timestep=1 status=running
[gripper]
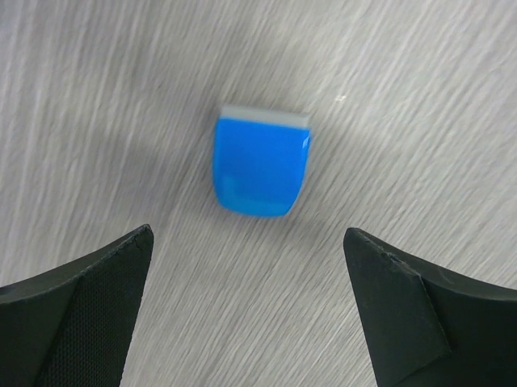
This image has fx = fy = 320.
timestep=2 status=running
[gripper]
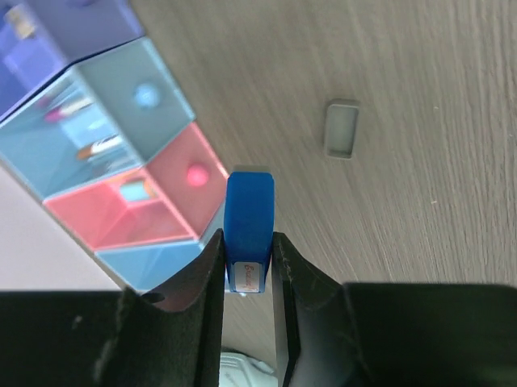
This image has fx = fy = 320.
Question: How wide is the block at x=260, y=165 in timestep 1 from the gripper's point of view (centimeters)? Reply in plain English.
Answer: Looks like 4.2 cm.

